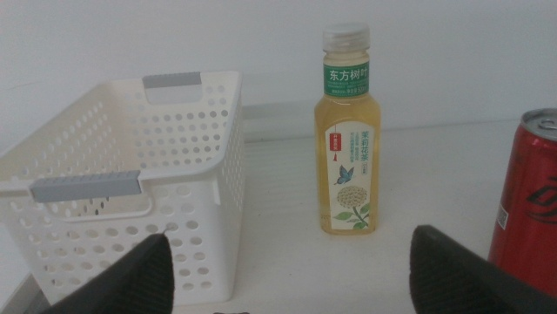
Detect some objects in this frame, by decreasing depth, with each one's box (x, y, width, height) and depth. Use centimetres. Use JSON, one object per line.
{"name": "white plastic basket", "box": [0, 72, 245, 233], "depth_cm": 52.3}
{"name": "yellow tea bottle", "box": [314, 23, 66, 212], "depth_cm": 34.0}
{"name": "red soda can", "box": [488, 109, 69, 188], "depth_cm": 28.2}

